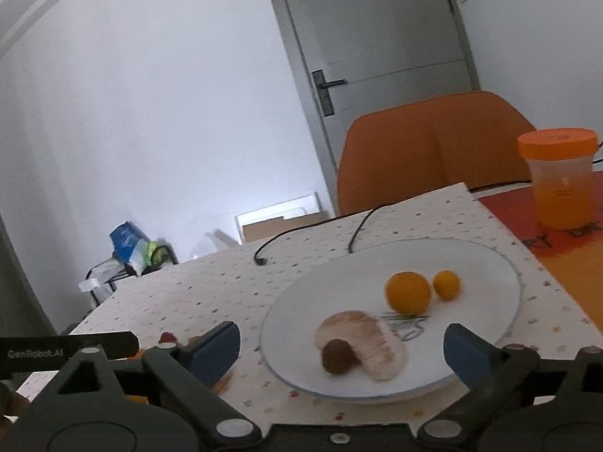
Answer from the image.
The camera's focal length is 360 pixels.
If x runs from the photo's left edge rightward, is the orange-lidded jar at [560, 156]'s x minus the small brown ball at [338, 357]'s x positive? yes
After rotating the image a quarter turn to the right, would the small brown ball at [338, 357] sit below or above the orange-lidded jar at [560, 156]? above
